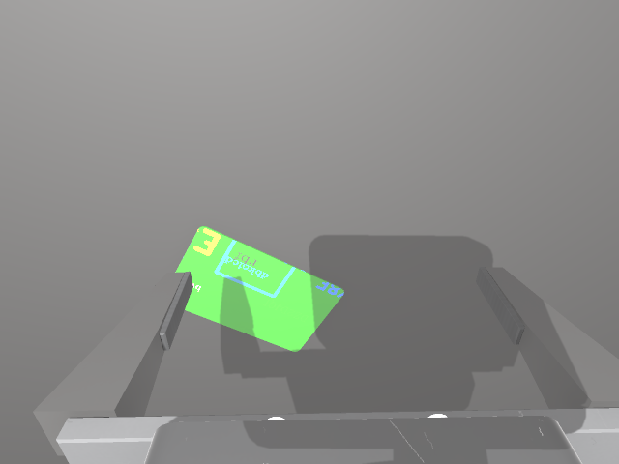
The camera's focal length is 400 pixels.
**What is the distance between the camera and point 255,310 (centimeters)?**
About 22.6 cm

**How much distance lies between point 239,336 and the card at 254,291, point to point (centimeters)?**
About 3.6 cm

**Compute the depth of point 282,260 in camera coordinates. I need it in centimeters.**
About 21.1 cm

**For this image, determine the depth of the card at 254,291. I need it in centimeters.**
About 21.9 cm

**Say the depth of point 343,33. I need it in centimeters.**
About 15.9 cm

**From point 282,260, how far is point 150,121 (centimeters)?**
About 9.1 cm

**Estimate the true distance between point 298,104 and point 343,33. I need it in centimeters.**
About 3.3 cm

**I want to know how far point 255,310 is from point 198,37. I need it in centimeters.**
About 13.9 cm

